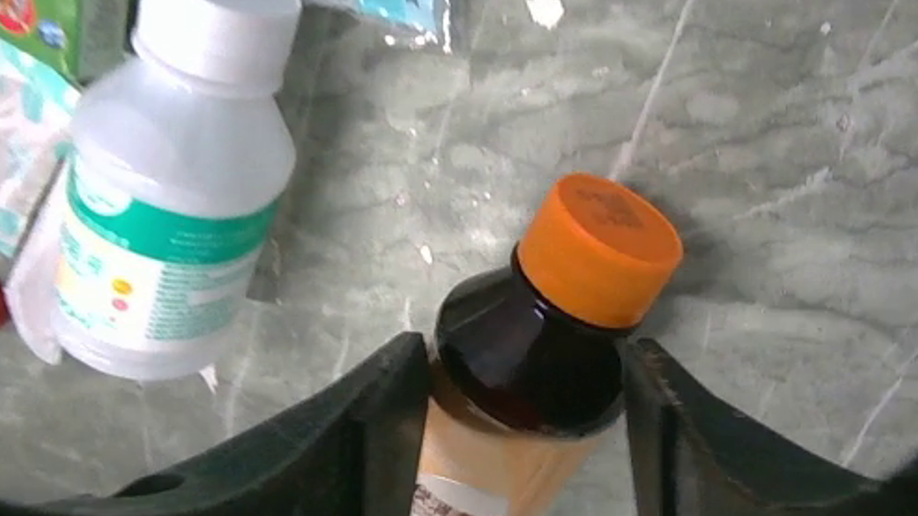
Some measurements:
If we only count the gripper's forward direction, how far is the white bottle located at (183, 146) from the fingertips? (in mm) 31 mm
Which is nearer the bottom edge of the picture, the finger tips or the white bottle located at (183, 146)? the finger tips
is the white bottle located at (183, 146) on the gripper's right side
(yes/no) no
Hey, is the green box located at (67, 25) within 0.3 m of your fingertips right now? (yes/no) yes
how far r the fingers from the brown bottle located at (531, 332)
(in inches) 0.5 in
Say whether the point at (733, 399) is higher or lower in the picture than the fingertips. lower
